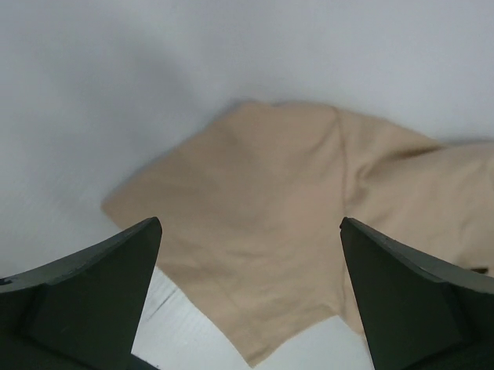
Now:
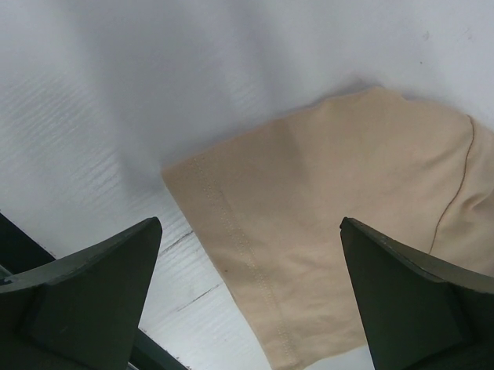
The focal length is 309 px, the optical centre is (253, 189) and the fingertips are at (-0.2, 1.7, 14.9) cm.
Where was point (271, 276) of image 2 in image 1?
[215, 272]
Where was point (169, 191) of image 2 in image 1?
[110, 219]
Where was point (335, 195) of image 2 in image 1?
[247, 193]
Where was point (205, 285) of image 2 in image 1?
[164, 293]
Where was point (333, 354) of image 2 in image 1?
[296, 333]
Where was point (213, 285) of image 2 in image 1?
[170, 292]
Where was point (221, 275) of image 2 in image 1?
[173, 280]
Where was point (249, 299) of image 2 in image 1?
[202, 296]
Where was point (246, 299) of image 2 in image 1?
[199, 296]
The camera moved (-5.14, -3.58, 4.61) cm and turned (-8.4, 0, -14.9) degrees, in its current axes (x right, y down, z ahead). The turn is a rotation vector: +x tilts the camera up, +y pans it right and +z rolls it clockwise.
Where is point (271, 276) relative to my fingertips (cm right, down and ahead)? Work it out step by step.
In image 1: (215, 272)
Lens distortion: small
Corrected for the turn = (215, 272) rotated by (8.4, 0, 14.9) degrees = (202, 213)
Parallax in x = 202 - 271 = -69 px
Pixels from centre = 202 - 253 = -51 px
Depth = (focal length * move right - pixels from centre * move ahead) / parallax = (309 * (-5.14) - (-51) * 4.61) / (-69) = (-1588.26 - (-235.11)) / (-69) = -1353.15 / (-69) = 19.6 cm
Right of the camera = (x - centre x) * depth / focal length = (271 - 253) * 19.6 / 309 = 1.1 cm
Down from the camera = (y - centre y) * depth / focal length = (276 - 189) * 19.6 / 309 = 5.5 cm
Offset = (right, down, depth) - fingertips = (1.1, 5.5, 19.6) - (-0.2, 1.7, 14.9) = (1.3, 3.8, 4.7) cm
Is that point where the fingertips would close? no
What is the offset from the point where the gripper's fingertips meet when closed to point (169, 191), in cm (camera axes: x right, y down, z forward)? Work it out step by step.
In image 1: (110, 219)
Lens distortion: small
Corrected for the turn = (110, 219) rotated by (8.4, 0, 14.9) degrees = (112, 136)
Parallax in x = 112 - 169 = -57 px
Pixels from centre = 112 - 253 = -141 px
Depth = (focal length * move right - pixels from centre * move ahead) / parallax = (309 * (-5.14) - (-141) * 4.61) / (-57) = (-1588.26 - (-650.01)) / (-57) = -938.25 / (-57) = 16.5 cm
Right of the camera = (x - centre x) * depth / focal length = (169 - 253) * 16.5 / 309 = -4.5 cm
Down from the camera = (y - centre y) * depth / focal length = (191 - 189) * 16.5 / 309 = 0.1 cm
Offset = (right, down, depth) - fingertips = (-4.5, 0.1, 16.5) - (-0.2, 1.7, 14.9) = (-4.3, -1.6, 1.6) cm
Is that point where the fingertips would close? no
